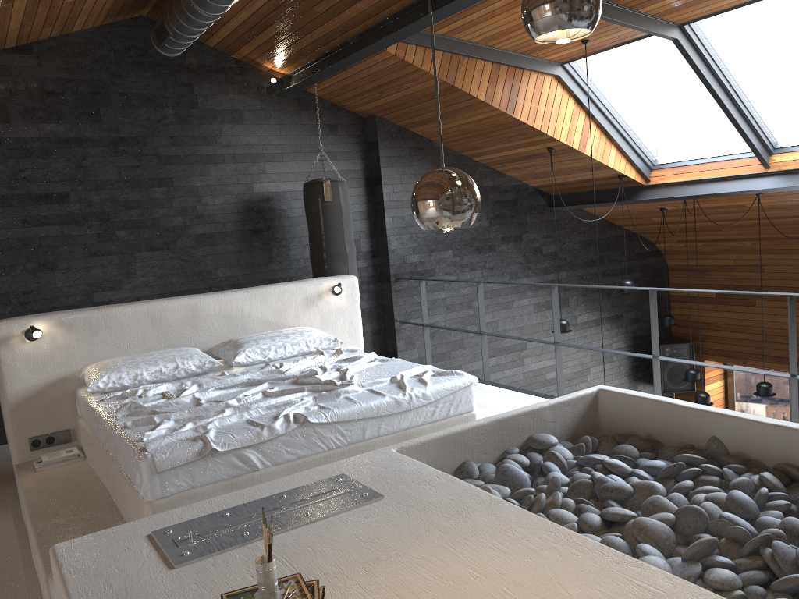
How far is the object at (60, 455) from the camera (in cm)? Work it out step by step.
Endpoints: (41, 460), (79, 451)
Physical size: about 24.4 cm
Size in the image = sqrt((79 - 41)^2 + (460 - 451)^2) = 39 px
Focal length: about 690 px
Depth = focal length * physical size / size in the image = 690 * 24.4 / 39 = 431.7 cm
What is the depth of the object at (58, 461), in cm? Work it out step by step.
Endpoints: (33, 465), (82, 453)
Physical size: about 31.1 cm
Size in the image = sqrt((82 - 33)^2 + (465 - 453)^2) = 50 px
Depth = focal length * physical size / size in the image = 690 * 31.1 / 50 = 429.2 cm
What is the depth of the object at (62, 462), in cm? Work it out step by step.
Endpoints: (34, 466), (84, 458)
Physical size: about 31.1 cm
Size in the image = sqrt((84 - 34)^2 + (466 - 458)^2) = 51 px
Depth = focal length * physical size / size in the image = 690 * 31.1 / 51 = 420.8 cm
